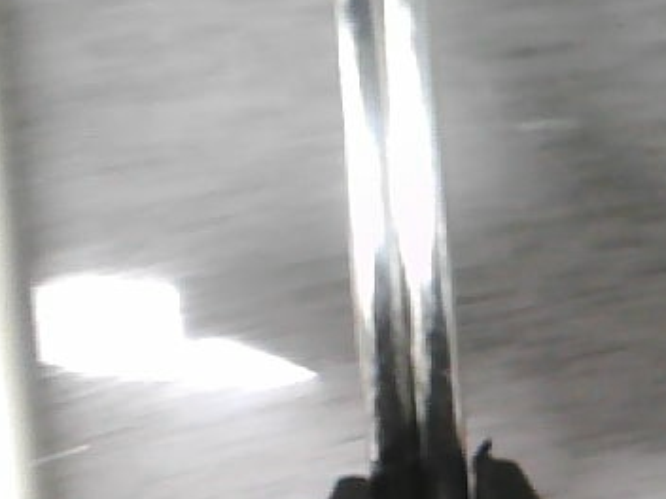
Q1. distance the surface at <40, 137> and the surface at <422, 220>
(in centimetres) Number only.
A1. 9.4

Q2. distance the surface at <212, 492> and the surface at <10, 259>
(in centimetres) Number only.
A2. 5.8

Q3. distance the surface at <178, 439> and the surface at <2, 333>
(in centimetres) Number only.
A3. 3.8

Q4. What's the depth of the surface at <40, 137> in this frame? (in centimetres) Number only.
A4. 17.5

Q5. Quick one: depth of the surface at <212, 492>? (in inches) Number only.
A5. 7.3

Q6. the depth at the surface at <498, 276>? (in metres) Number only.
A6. 0.173

